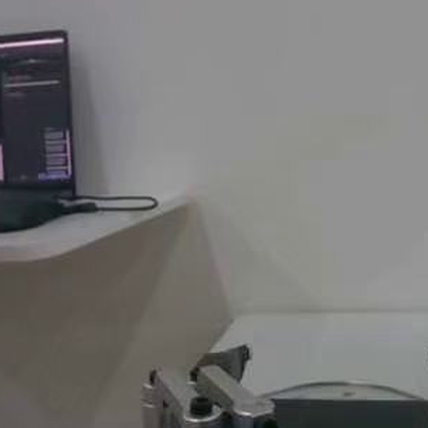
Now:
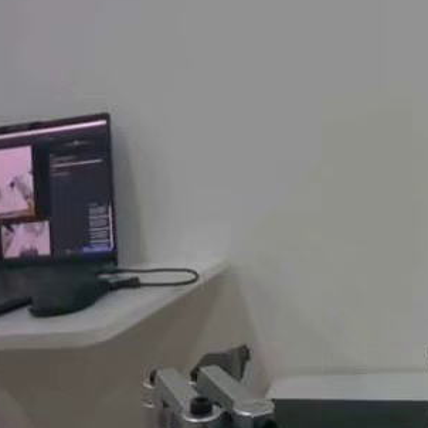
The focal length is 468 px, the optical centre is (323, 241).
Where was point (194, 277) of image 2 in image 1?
[153, 203]
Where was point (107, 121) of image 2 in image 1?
[64, 39]
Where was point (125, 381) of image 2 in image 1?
[85, 315]
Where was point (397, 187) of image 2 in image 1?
[367, 125]
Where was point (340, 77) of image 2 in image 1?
[314, 5]
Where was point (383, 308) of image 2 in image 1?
[347, 248]
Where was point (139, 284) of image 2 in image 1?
[95, 208]
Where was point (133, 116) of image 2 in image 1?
[94, 37]
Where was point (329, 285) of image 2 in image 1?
[294, 223]
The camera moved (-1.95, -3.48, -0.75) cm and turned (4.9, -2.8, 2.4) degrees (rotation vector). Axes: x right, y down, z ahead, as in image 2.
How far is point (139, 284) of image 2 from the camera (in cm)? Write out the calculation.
Same point in image 1: (95, 208)
Lens distortion: small
Without the rotation = (95, 208) rotated by (-4.9, 2.8, -2.4) degrees = (123, 257)
Shift in y = 257 - 284 = -27 px
Pixels from centre = 257 - 241 = 16 px
Depth = (focal length * move down - pixels from centre * move ahead) / shift = (468 * (-3.48) - 16 * (-0.75)) / (-27) = (-1628.64 - (-12)) / (-27) = -1616.64 / (-27) = 59.9 cm
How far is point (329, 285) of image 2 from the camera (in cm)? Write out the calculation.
Same point in image 1: (294, 223)
Lens distortion: small
Without the rotation = (294, 223) rotated by (-4.9, 2.8, -2.4) degrees = (317, 264)
Shift in y = 264 - 285 = -21 px
Pixels from centre = 264 - 241 = 23 px
Depth = (focal length * move down - pixels from centre * move ahead) / shift = (468 * (-3.48) - 23 * (-0.75)) / (-21) = (-1628.64 - (-17.25)) / (-21) = -1611.39 / (-21) = 76.7 cm
